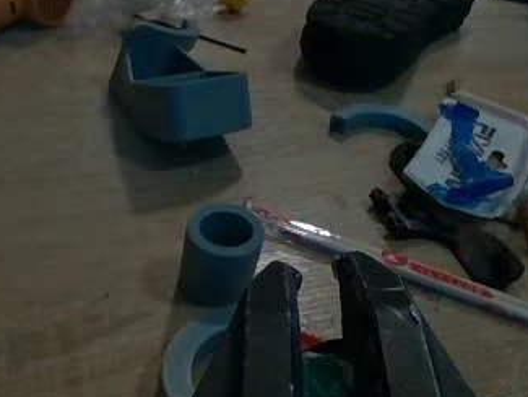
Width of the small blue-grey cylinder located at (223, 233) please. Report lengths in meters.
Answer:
around 0.026 meters
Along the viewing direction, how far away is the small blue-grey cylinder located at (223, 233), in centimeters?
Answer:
around 24.4 centimeters
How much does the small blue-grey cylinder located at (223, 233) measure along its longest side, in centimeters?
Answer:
around 3.6 centimeters
